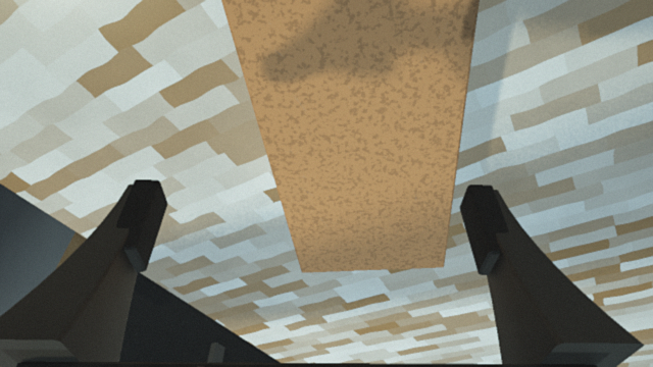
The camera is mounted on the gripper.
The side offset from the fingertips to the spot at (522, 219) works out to ten centimetres to the right.
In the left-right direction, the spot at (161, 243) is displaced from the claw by nine centimetres to the left.
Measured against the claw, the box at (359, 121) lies right.
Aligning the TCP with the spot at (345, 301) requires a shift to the right.
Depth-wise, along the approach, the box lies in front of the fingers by four centimetres.
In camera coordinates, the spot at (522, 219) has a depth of twenty-two centimetres.
